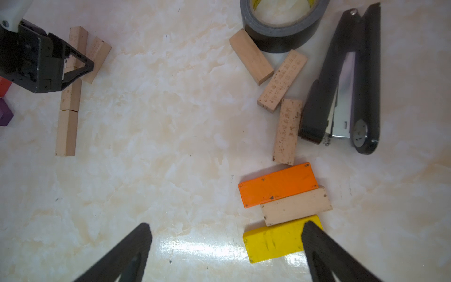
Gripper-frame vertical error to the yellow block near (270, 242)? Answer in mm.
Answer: 93 mm down
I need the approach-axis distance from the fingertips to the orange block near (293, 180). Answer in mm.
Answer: 86 mm
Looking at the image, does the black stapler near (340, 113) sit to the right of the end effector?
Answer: Yes
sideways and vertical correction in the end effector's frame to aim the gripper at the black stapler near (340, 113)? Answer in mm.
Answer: 128 mm right, 36 mm up
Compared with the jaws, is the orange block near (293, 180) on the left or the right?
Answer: Right
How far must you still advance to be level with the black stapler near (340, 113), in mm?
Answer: 108 mm
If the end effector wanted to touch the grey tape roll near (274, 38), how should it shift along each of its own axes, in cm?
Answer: 6.2 cm right, 10.7 cm up, 16.7 cm forward
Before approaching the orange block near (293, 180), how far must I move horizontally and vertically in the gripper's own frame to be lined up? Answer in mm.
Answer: 82 mm right, 35 mm down
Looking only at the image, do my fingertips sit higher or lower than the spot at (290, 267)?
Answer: Higher
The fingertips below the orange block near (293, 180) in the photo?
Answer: Yes
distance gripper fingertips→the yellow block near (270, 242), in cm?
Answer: 12.0 cm
